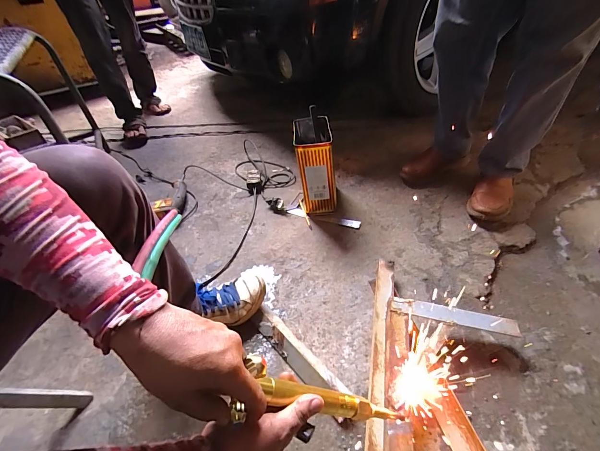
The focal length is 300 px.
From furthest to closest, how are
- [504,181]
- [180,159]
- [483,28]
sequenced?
[180,159], [504,181], [483,28]

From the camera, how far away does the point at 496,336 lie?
65.4 cm

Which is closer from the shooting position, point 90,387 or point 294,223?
point 90,387

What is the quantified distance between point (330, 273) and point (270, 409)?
0.491 m

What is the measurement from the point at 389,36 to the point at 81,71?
2056 millimetres

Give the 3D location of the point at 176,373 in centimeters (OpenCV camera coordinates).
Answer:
(-10.1, 12.1, 24.6)

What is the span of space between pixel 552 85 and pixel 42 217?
980mm

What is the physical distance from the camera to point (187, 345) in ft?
0.838

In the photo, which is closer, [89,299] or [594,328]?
[89,299]

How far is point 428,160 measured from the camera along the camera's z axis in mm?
1062

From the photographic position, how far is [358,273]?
788 mm

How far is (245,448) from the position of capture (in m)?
0.293

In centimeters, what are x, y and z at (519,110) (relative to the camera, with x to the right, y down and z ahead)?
(56.3, -29.3, 76.9)

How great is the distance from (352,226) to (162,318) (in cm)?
72.1

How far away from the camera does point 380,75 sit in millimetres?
1404

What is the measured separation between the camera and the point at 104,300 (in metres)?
0.235

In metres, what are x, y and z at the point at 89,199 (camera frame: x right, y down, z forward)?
(-0.226, -0.028, 0.323)

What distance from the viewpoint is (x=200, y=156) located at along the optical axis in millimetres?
1356

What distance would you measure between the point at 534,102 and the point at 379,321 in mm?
660

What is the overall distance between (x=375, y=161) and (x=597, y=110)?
1164mm

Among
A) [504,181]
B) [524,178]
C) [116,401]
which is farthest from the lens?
[524,178]

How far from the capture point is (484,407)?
553 mm

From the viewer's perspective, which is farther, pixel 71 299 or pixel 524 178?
pixel 524 178
